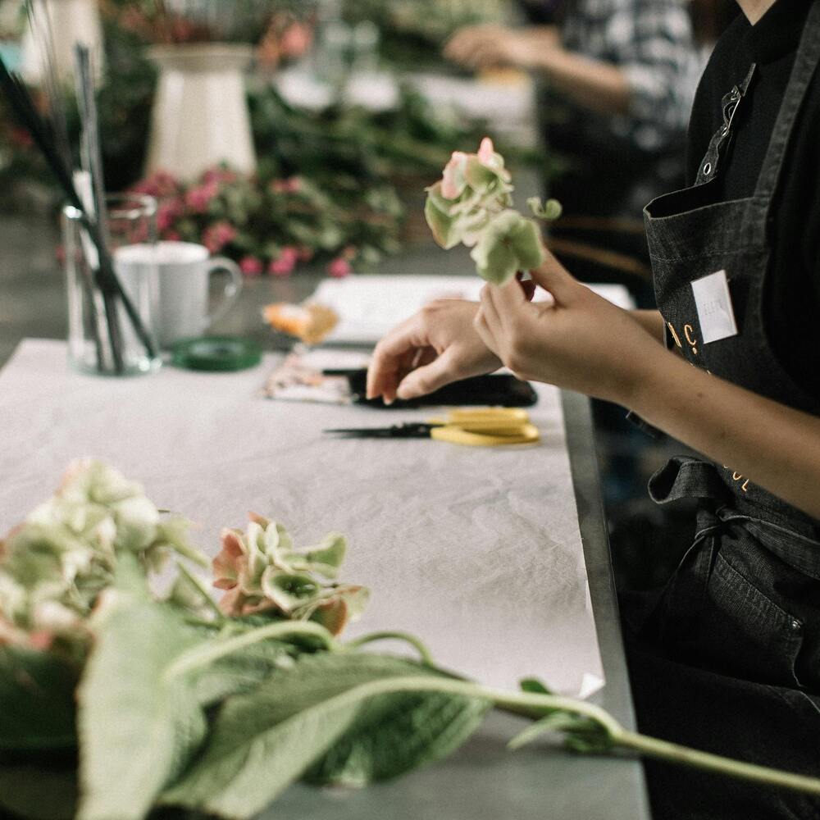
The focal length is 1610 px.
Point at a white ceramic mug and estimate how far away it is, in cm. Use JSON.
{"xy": [181, 284], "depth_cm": 148.2}
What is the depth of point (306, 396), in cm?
137.3
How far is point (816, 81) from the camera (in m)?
1.060
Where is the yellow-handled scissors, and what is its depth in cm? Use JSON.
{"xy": [459, 429], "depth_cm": 129.3}
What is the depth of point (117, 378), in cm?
140.5
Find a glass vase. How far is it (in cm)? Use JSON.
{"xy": [111, 289], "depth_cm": 137.4}
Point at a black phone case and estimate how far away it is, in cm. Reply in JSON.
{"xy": [456, 392], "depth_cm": 136.2}
